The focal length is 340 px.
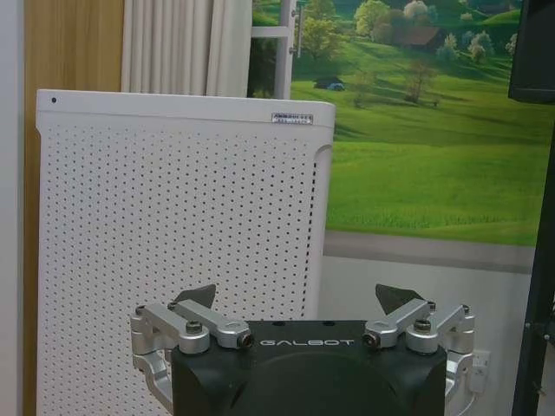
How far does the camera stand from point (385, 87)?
1050 millimetres

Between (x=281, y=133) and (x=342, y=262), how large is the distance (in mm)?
642

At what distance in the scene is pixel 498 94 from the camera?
1.009 m

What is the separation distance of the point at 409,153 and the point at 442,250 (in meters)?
0.322

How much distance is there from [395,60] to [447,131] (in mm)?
270

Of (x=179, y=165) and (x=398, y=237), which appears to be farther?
(x=398, y=237)

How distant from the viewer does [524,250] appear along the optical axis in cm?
103.7

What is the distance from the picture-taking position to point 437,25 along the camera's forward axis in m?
1.015

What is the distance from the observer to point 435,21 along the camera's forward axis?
101.4cm

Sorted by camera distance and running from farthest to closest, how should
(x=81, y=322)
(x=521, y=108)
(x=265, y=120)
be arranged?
1. (x=521, y=108)
2. (x=81, y=322)
3. (x=265, y=120)

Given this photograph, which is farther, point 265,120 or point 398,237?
point 398,237

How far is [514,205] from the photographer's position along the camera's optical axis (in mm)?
1030

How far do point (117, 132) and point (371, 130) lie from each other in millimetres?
744

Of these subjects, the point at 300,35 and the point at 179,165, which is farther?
the point at 300,35

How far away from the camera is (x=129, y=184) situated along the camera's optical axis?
0.623 metres

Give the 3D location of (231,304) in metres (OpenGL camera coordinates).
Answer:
(-0.083, -0.165, -0.619)

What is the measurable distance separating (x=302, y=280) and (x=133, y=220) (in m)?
0.327

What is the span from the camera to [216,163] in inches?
23.65

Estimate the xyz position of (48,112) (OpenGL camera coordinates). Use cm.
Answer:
(-42.4, 18.8, -63.0)

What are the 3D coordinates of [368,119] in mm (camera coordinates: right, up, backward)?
(284, 294, -1065)

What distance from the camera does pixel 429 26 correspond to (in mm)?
1018

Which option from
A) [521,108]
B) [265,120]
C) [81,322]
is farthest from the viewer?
[521,108]

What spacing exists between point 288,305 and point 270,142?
287mm
